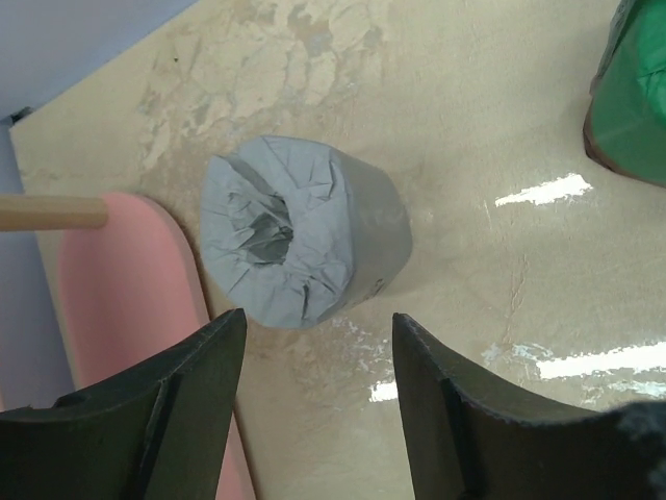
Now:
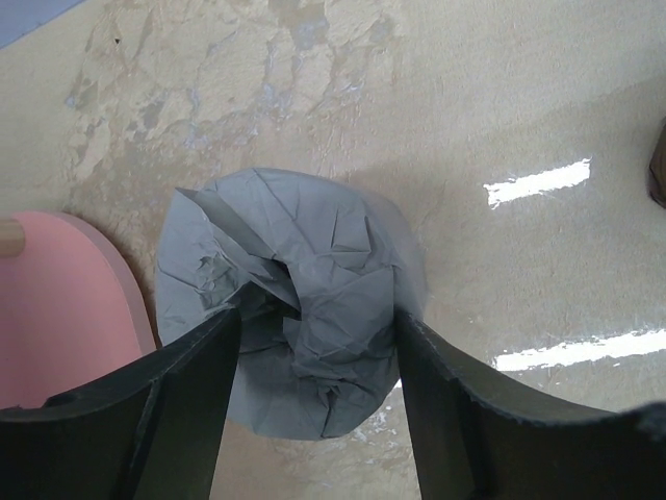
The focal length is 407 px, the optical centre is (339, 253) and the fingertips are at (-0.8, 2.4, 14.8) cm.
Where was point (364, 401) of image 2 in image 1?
[326, 294]
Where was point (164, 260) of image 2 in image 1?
[206, 202]
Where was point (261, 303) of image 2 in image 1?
[276, 232]
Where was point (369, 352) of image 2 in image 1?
[332, 257]
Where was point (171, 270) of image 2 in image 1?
[210, 207]
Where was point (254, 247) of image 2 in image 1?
[263, 188]
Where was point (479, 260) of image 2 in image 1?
[453, 214]
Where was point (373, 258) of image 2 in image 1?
[334, 189]
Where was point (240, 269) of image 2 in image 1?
[256, 203]
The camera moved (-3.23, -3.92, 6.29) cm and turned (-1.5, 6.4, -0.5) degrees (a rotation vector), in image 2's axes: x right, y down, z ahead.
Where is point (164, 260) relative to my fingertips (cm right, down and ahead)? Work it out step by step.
Match in image 1: (206, 202)
Lens distortion: small
Without the rotation = (206, 202) rotated by (1.5, -6.4, 0.5) degrees = (153, 187)
Shift in y = 187 - 260 = -73 px
Pixels from centre = 187 - 253 = -66 px
Depth = (focal length * move down - pixels from centre * move ahead) / shift = (407 * (-3.92) - (-66) * 6.29) / (-73) = (-1595.44 - (-415.14)) / (-73) = -1180.3 / (-73) = 16.2 cm
Right of the camera = (x - centre x) * depth / focal length = (164 - 339) * 16.2 / 407 = -7.0 cm
Down from the camera = (y - centre y) * depth / focal length = (260 - 253) * 16.2 / 407 = 0.3 cm
Offset = (right, down, depth) - fingertips = (-7.0, 0.3, 16.2) - (-0.8, 2.4, 14.8) = (-6.2, -2.1, 1.4) cm
Would closing now pinch that exact spot? no
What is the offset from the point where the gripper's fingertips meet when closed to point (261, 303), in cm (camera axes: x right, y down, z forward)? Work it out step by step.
Match in image 1: (276, 232)
Lens distortion: small
Without the rotation = (276, 232) rotated by (1.5, -6.4, 0.5) degrees = (229, 220)
Shift in y = 220 - 303 = -83 px
Pixels from centre = 220 - 253 = -33 px
Depth = (focal length * move down - pixels from centre * move ahead) / shift = (407 * (-3.92) - (-33) * 6.29) / (-83) = (-1595.44 - (-207.57)) / (-83) = -1387.87 / (-83) = 16.7 cm
Right of the camera = (x - centre x) * depth / focal length = (261 - 339) * 16.7 / 407 = -3.2 cm
Down from the camera = (y - centre y) * depth / focal length = (303 - 253) * 16.7 / 407 = 2.1 cm
Offset = (right, down, depth) - fingertips = (-3.2, 2.1, 16.7) - (-0.8, 2.4, 14.8) = (-2.4, -0.3, 1.9) cm
Would closing now pinch that exact spot? no
